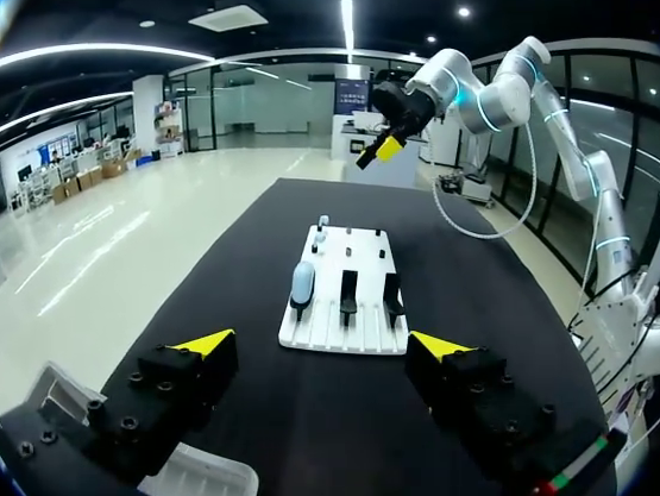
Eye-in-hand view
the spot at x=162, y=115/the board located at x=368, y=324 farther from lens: spot at x=162, y=115
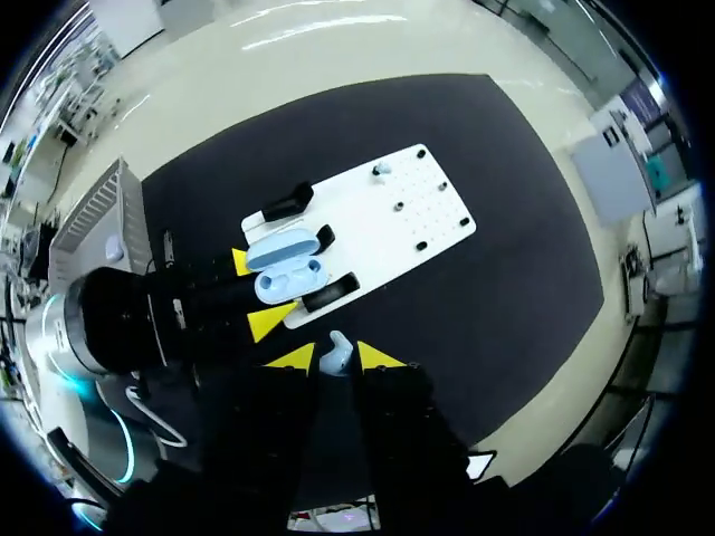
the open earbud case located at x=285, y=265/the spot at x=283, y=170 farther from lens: spot at x=283, y=170
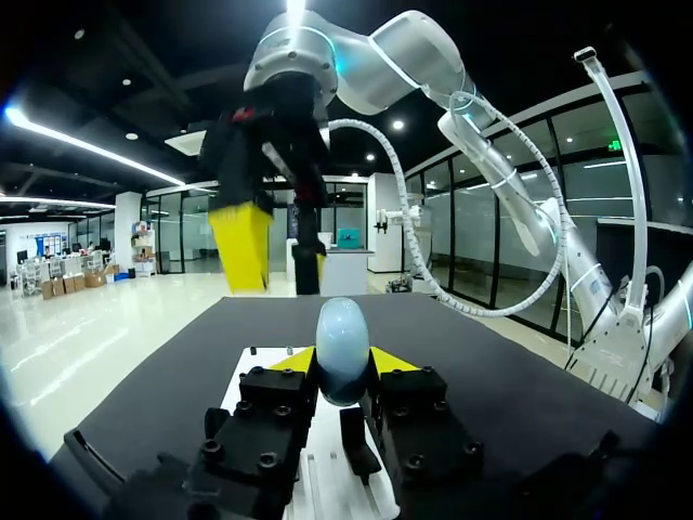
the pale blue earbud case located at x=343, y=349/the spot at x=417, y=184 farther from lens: spot at x=417, y=184
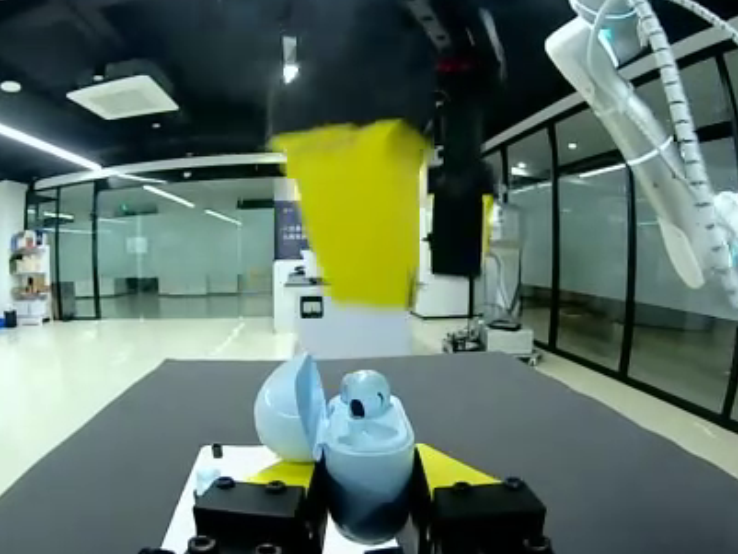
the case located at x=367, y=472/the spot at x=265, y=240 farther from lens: spot at x=265, y=240
